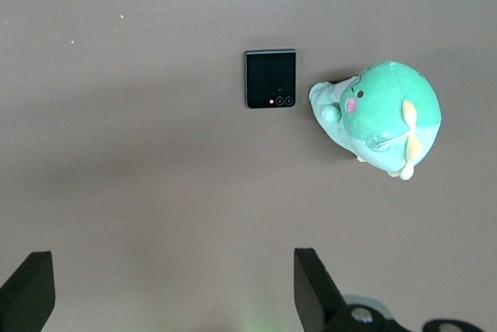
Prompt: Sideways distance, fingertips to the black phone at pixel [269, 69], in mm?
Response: right: 112 mm

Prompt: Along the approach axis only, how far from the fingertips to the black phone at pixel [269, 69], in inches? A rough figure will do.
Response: about 17 in

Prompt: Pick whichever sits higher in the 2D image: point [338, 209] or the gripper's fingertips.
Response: point [338, 209]

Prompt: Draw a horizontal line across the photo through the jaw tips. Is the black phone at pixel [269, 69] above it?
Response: yes

